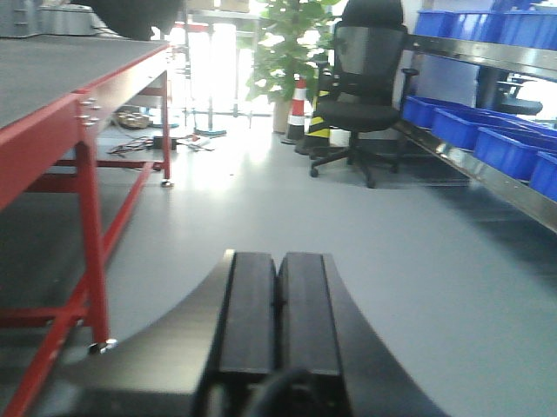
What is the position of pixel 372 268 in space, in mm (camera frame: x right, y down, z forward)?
(437, 344, 1810)

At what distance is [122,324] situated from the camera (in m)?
1.416

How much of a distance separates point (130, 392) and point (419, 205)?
255.1cm

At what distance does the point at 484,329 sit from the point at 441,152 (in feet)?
3.885

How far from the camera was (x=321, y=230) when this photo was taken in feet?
6.904

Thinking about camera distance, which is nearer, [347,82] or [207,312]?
[207,312]

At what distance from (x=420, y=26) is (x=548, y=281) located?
168.6 centimetres

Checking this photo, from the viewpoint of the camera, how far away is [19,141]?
70.7cm

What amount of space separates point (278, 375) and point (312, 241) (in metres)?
1.949

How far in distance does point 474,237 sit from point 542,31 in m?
0.953

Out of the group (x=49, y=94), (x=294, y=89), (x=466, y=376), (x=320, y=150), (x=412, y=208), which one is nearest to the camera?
(x=49, y=94)

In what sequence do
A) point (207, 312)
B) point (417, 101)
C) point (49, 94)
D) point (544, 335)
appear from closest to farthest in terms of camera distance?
1. point (207, 312)
2. point (49, 94)
3. point (544, 335)
4. point (417, 101)

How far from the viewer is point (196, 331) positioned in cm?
8.4

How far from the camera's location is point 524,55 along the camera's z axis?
5.984 feet

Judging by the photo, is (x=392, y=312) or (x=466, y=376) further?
(x=392, y=312)

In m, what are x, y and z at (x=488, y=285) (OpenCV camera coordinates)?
(0.887, 0.396, 1.743)

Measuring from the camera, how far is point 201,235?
78.68 inches

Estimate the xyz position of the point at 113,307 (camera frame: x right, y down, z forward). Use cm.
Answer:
(-53.0, 41.7, 149.0)

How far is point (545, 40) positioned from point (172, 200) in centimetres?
186.7

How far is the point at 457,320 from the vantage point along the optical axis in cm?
152.8

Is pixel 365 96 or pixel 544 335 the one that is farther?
pixel 365 96

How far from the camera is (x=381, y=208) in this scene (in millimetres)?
2378

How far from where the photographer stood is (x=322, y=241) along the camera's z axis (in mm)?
2009
